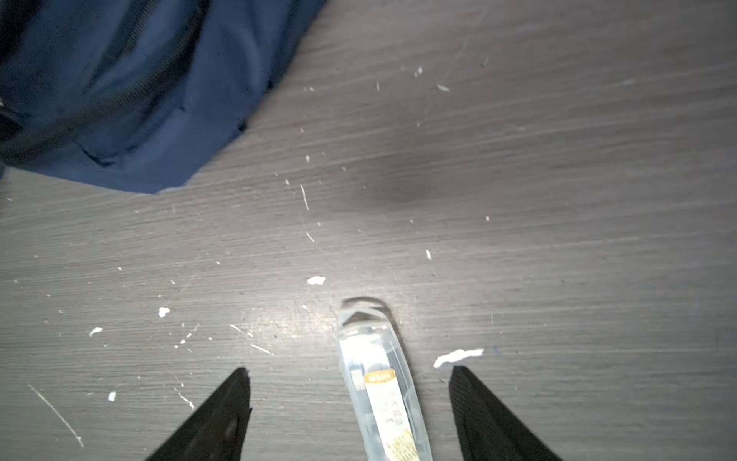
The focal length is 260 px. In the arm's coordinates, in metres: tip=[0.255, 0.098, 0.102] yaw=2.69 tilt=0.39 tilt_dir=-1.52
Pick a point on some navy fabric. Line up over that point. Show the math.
Navy fabric: pixel (139, 151)
Spot straight below the gripper: (384, 292)
Offset right in the image ≈ -0.127 m
Offset up in the image ≈ 0.084 m
Image right, in the arm's axes = (cos(yaw), sin(yaw)) = (cos(2.69), sin(2.69)) = (-0.900, 0.436)
Image up, in the arm's axes = (-sin(yaw), cos(yaw)) = (-0.436, -0.900)
Move = offset right × image right + offset up × image up = -0.127 × (-0.900, 0.436) + 0.084 × (-0.436, -0.900) = (0.078, -0.131) m
Goal = tip + move = (0.255, 0.098) + (0.078, -0.131) = (0.333, -0.033) m
Distance to move = √(0.078² + (-0.131)²) = 0.152 m
Already lined up (within 0.02 m)? 0.152 ≥ 0.02, so no
